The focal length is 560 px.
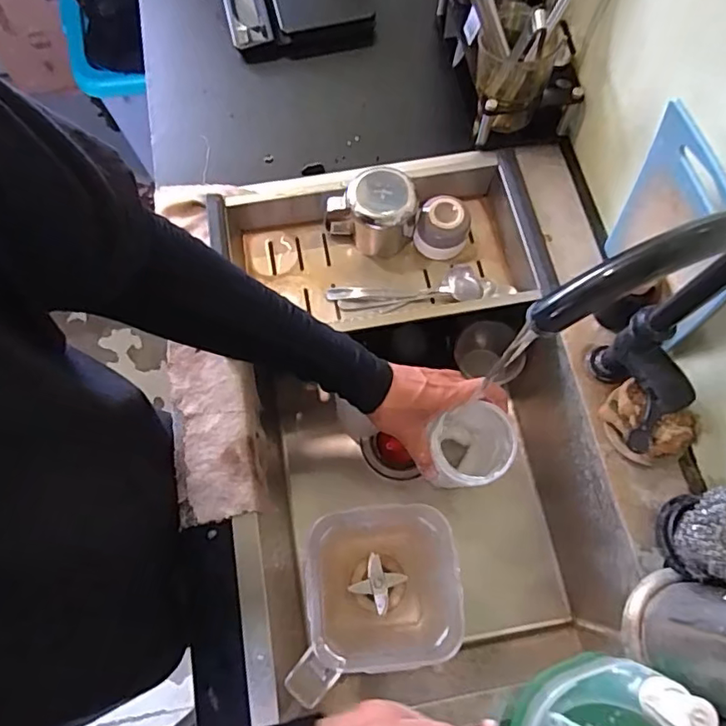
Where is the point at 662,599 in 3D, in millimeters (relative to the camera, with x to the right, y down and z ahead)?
(267, 211, 499)

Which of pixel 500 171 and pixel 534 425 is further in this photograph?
pixel 534 425

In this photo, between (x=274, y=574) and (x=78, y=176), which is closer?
(x=78, y=176)

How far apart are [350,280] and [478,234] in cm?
18.0

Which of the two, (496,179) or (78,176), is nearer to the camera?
(78,176)

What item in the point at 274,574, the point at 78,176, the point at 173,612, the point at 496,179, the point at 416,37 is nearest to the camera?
the point at 78,176

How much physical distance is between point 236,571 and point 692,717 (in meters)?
0.380

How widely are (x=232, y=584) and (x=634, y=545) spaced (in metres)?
0.390

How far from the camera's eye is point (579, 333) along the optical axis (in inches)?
24.01

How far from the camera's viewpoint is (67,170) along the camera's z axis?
33.2cm

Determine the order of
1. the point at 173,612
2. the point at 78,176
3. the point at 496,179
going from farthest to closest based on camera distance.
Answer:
the point at 496,179 → the point at 173,612 → the point at 78,176

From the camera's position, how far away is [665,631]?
1.541 ft

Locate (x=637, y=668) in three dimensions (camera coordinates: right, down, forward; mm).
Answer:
(209, 233, 426)

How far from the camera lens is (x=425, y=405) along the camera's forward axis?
55.4 cm

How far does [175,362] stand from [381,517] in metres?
0.277

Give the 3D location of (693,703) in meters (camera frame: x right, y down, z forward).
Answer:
(0.215, 0.221, 0.363)

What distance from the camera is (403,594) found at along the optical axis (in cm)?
68.2

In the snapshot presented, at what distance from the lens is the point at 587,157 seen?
669 mm

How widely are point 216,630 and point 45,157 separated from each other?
425 mm

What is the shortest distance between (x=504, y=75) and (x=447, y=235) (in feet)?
0.592

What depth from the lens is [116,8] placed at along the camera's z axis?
1.250 metres

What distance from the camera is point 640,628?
0.497 meters

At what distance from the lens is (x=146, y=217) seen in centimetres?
40.5
